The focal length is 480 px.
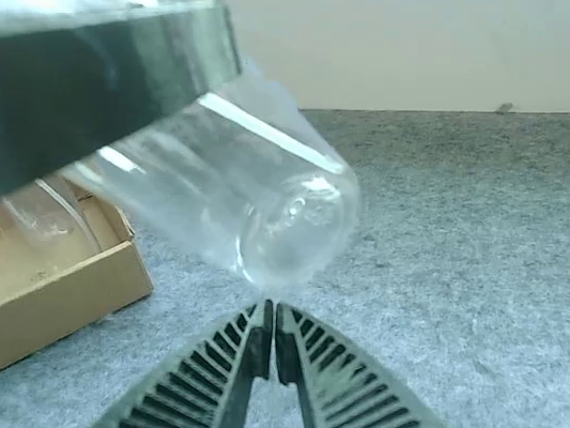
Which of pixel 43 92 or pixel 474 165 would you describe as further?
pixel 474 165

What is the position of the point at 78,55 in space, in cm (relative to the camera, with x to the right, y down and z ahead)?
(-2.7, -2.0, 6.4)

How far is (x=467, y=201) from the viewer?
325 millimetres

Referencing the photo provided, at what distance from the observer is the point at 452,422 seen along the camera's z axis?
20.7 centimetres

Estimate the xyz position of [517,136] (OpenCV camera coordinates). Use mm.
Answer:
(186, -62, 380)

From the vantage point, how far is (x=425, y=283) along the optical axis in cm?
27.4

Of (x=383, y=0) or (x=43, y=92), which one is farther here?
(x=383, y=0)

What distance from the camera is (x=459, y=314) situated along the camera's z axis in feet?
0.83

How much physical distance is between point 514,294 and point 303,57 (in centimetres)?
28.9

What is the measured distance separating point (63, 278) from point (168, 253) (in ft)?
0.26

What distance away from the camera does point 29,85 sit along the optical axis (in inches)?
2.41

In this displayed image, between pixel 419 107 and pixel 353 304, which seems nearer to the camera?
pixel 353 304

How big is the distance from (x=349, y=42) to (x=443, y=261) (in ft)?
0.76

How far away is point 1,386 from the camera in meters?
0.26

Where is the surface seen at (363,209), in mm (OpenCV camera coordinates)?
(55, -3, 337)

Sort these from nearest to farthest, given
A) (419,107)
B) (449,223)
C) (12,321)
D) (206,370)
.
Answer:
(206,370) → (12,321) → (449,223) → (419,107)

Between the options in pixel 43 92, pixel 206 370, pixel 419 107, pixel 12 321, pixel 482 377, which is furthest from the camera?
pixel 419 107

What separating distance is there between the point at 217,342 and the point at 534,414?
16.3 cm

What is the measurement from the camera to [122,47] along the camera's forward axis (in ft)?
0.22

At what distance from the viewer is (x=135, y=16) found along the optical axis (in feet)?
0.22

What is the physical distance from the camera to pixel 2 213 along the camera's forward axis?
0.37 meters

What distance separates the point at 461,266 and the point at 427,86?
8.12 inches

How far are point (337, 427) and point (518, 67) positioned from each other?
0.39 m
